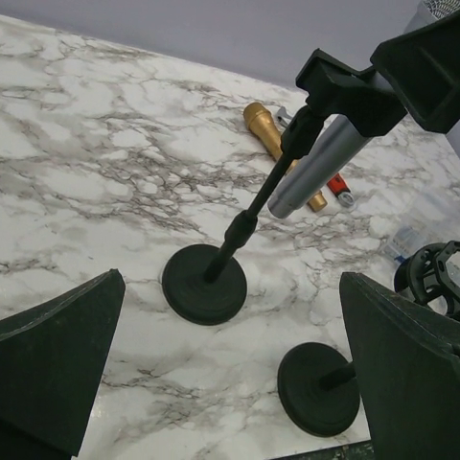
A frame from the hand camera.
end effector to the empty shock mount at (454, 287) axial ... 9.4 centimeters
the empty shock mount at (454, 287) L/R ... right
